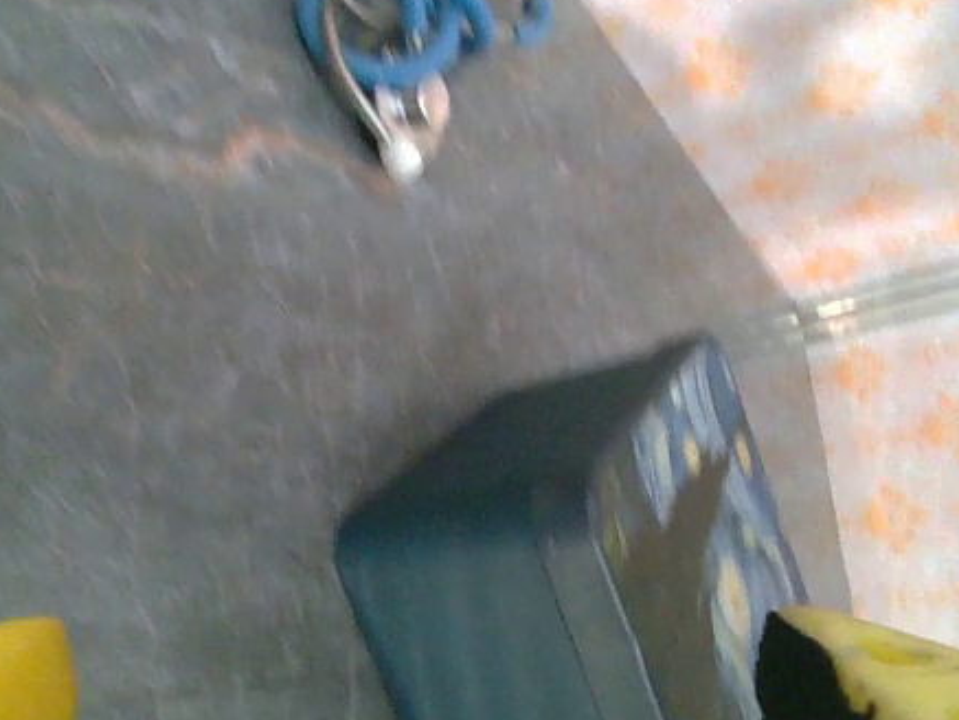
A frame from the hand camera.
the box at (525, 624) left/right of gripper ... right
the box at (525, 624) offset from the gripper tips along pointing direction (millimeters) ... 71
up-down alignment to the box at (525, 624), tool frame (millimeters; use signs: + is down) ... 64
